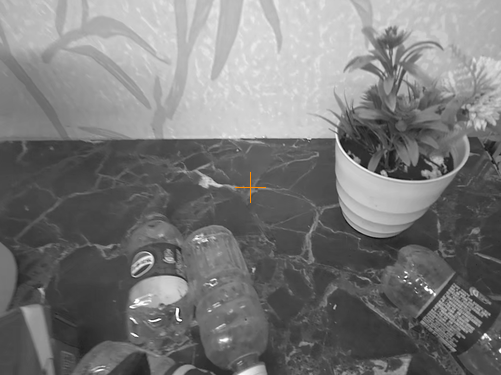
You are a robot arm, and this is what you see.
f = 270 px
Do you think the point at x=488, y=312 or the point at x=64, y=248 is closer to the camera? the point at x=488, y=312
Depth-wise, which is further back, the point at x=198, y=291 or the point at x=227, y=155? the point at x=227, y=155
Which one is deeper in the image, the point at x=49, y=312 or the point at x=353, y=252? the point at x=353, y=252
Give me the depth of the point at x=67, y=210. approximately 0.437 meters
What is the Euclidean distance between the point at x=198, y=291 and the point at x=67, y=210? approximately 0.289 meters
